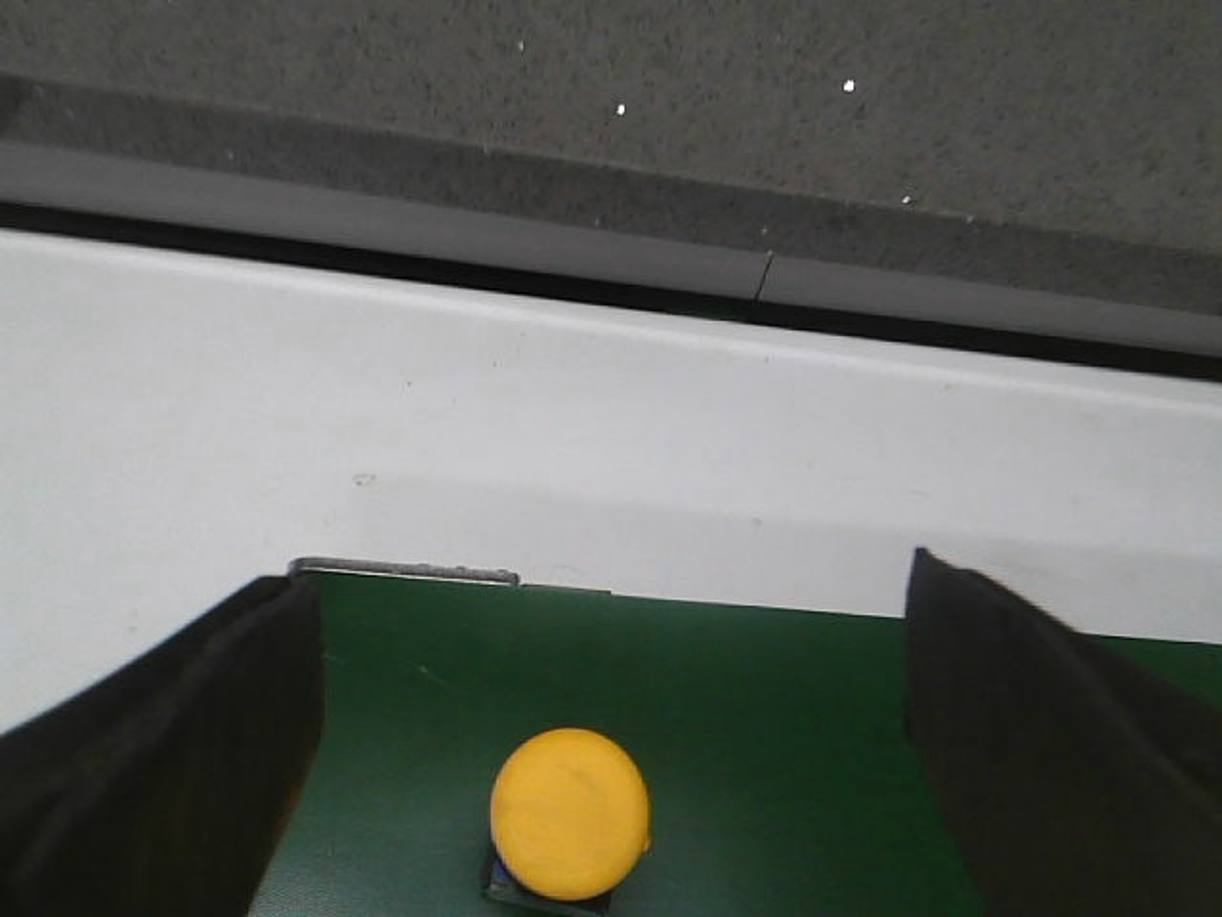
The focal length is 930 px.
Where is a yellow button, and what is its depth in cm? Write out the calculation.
Location: (569, 812)
Edge pixels: (489, 820), (651, 824)
Span in the image = sqrt((651 - 489)^2 + (824 - 820)^2) = 162 px
Actual span ≈ 3.9 cm
Distance = focal length * actual span / span in the image = 930 * 3.9 / 162 = 22.4 cm
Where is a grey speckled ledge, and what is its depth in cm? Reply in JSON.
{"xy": [669, 98], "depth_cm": 44.1}
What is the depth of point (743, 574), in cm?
41.7
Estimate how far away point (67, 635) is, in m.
0.369
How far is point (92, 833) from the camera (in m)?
0.065
